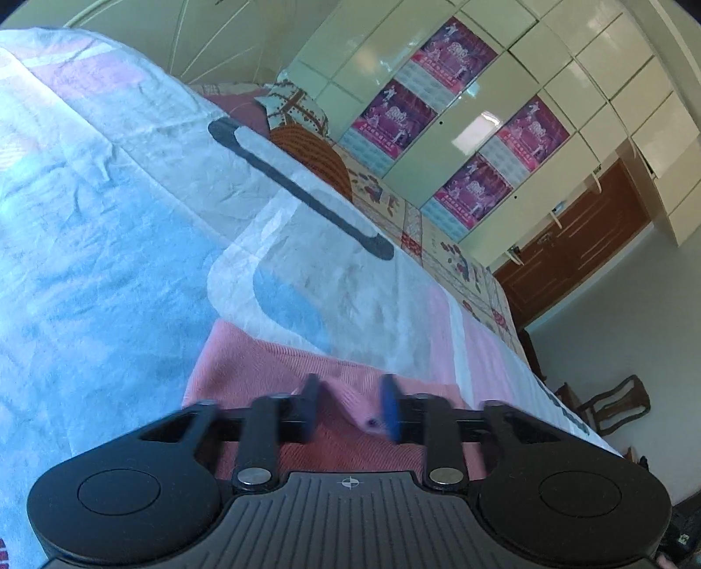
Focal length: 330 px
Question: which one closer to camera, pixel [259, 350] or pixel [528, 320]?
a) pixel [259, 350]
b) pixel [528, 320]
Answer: a

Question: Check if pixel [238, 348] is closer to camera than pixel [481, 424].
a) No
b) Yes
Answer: a

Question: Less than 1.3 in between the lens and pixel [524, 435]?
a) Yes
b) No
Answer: b

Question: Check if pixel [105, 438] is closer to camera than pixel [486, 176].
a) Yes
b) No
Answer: a

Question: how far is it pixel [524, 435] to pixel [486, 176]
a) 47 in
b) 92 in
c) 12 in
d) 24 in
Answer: b

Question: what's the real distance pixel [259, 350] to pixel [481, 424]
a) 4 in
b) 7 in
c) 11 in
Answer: a

